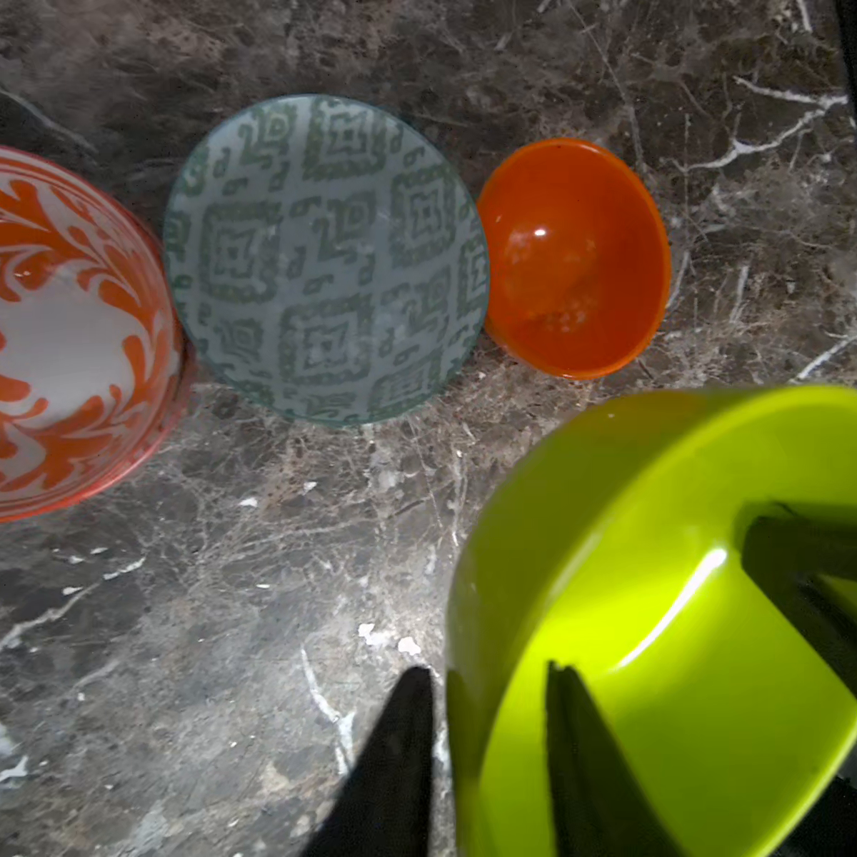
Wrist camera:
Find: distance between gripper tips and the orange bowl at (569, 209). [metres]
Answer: 0.241 metres
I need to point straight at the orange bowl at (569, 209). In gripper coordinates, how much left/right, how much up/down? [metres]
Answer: right: 0.046 metres; up: 0.063 metres
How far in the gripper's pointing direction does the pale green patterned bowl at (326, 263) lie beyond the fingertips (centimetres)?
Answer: 17.2 centimetres
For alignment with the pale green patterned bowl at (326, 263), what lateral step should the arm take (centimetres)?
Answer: left: 7.6 centimetres
